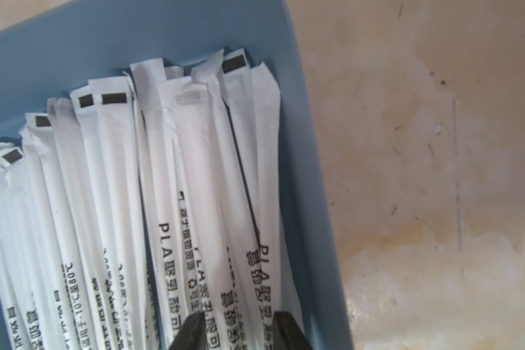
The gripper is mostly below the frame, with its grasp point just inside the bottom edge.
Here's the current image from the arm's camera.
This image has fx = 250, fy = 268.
How far is the straws at column 107, row 223 beyond where the jaws currently end, along the gripper axis?
[A] 1 cm [B] 2 cm [C] 8 cm [D] 4 cm
-> D
Where does the straws at column 107, row 223 lie vertically with respect to the gripper's line of approach, according to the wrist camera?
[A] up by 2 cm [B] down by 2 cm
-> A
what's the side-to-side gap from the fingers to the straws at column 107, row 223
[A] left by 6 cm [B] right by 6 cm
-> A
